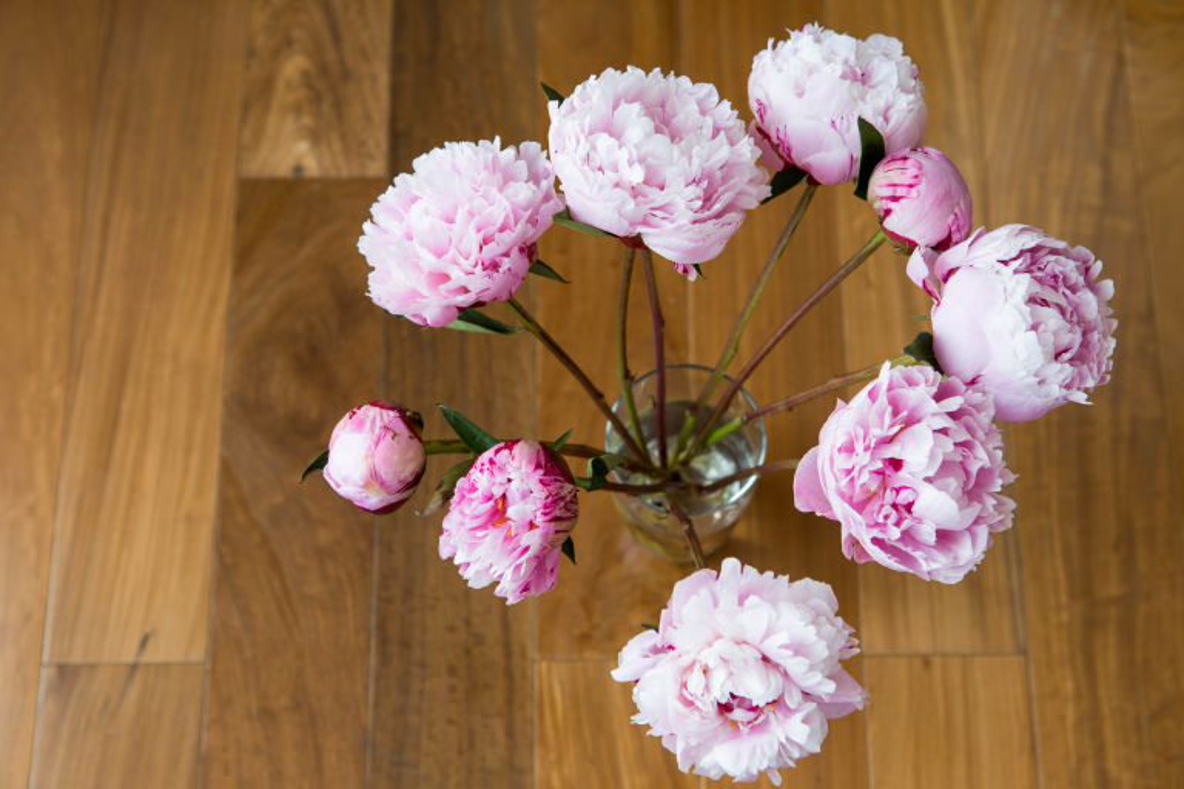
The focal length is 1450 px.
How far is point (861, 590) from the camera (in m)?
1.143
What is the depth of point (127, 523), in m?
1.193
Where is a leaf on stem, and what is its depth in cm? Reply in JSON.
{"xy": [868, 156], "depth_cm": 73.5}
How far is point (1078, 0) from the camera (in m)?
1.286
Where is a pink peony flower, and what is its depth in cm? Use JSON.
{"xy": [910, 473], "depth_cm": 67.6}
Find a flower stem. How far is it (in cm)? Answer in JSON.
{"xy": [746, 313], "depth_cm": 81.5}
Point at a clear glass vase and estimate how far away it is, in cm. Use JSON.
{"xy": [697, 470], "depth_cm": 99.8}
